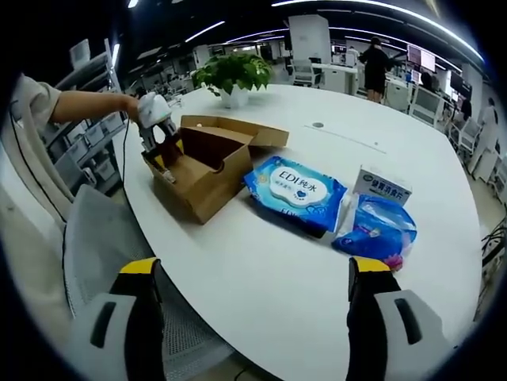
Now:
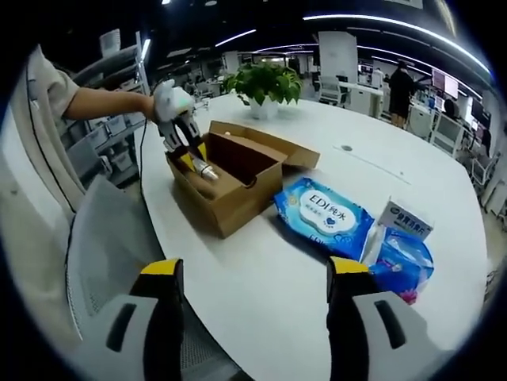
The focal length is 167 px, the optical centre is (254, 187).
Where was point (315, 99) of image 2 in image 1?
[289, 83]
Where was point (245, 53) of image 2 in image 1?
[216, 45]
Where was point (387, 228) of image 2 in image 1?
[361, 195]
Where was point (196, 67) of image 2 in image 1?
[168, 65]
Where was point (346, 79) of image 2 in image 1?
[319, 61]
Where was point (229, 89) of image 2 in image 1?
[199, 83]
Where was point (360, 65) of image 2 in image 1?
[334, 46]
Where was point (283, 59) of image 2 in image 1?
[255, 46]
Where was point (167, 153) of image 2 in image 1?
[144, 153]
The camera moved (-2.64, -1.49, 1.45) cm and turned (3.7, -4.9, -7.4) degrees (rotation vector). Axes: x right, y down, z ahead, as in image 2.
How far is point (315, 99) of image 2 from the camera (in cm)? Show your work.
Match in image 1: (289, 83)
Lens distortion: too large to triangulate
Depth by eye: about 379.5 cm
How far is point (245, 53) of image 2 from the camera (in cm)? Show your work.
Match in image 1: (216, 45)
Lens distortion: too large to triangulate
Depth by eye: about 484.7 cm
